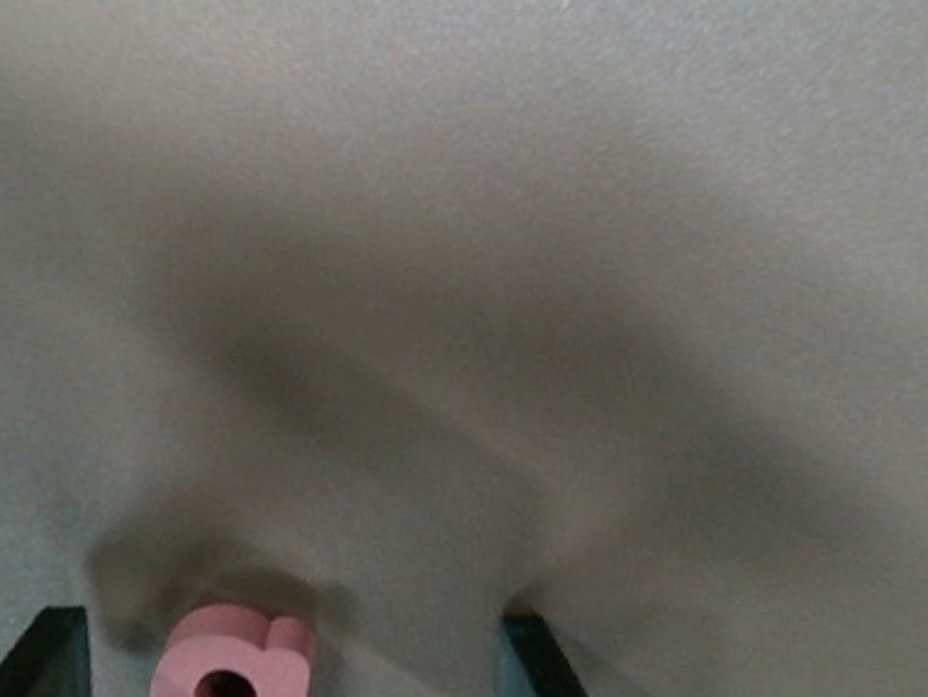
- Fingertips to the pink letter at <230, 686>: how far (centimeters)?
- 1.6 centimeters
